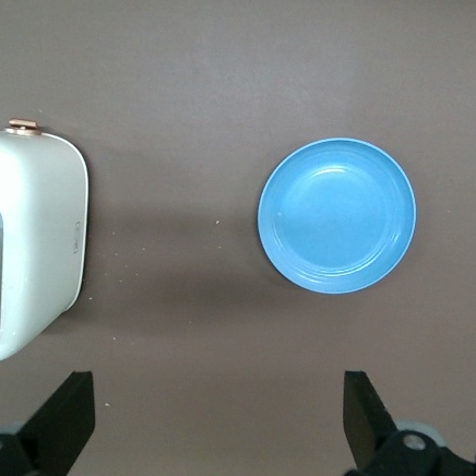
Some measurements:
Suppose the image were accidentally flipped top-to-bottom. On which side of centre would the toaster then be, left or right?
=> left
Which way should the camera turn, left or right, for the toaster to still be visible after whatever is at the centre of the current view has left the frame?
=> left
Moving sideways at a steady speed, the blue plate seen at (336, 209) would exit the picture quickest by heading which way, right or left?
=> right
